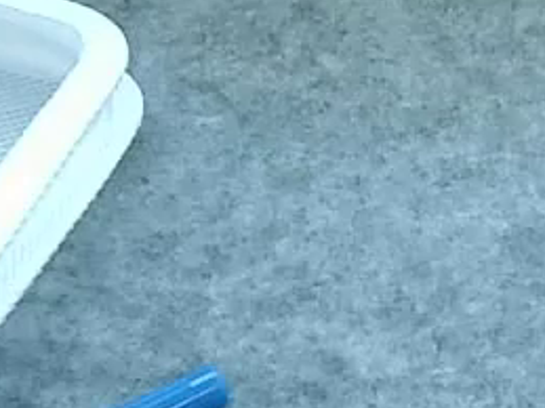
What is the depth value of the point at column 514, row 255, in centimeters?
Roughly 21 cm from the viewpoint.
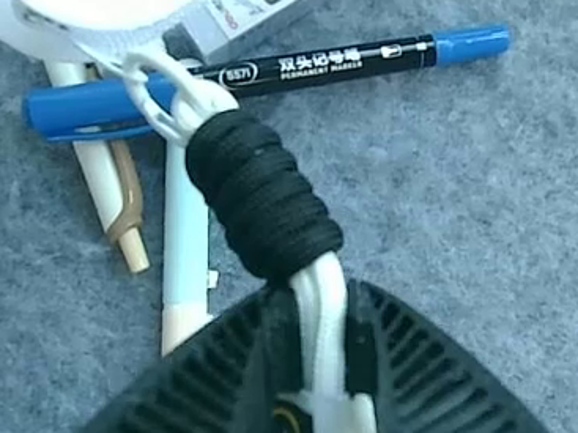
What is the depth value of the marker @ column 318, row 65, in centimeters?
Roughly 20 cm from the viewpoint.
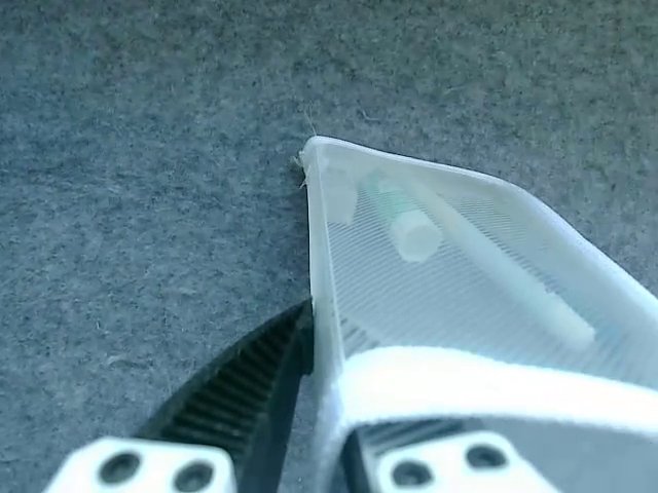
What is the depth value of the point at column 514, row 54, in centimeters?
Roughly 30 cm from the viewpoint.
